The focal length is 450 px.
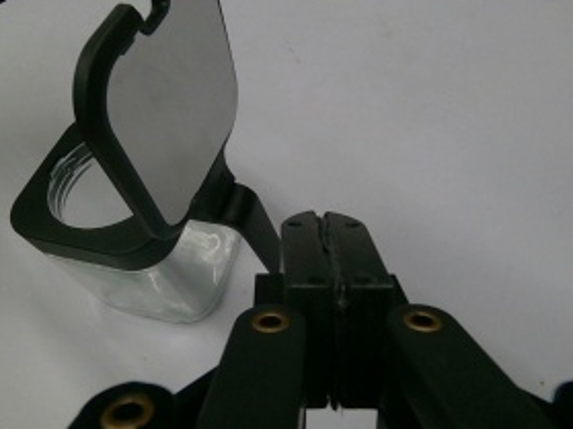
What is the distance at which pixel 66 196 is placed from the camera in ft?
0.653

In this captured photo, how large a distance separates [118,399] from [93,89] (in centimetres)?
7.2

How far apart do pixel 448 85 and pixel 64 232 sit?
0.842 ft

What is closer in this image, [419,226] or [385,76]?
[419,226]

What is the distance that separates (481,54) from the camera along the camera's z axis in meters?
0.319

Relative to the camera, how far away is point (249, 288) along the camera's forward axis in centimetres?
24.0

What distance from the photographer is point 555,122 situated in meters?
0.278

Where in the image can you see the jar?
(146, 274)

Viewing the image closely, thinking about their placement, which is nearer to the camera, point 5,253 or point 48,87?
point 5,253

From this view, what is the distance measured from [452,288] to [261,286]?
16.5 cm

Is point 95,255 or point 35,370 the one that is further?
point 35,370

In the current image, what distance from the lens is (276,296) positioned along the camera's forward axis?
0.286ft

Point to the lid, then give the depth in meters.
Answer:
(169, 95), 0.128 meters

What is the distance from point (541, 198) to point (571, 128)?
0.195ft

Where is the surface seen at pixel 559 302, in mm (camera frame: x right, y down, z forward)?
(133, 43, 216)

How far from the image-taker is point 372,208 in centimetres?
25.9

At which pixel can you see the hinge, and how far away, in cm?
[245,202], 18.3 cm

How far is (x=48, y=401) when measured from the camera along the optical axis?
8.72 inches

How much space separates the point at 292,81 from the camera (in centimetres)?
32.9

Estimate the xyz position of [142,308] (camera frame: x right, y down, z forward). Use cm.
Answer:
(-7.5, 5.0, 23.3)
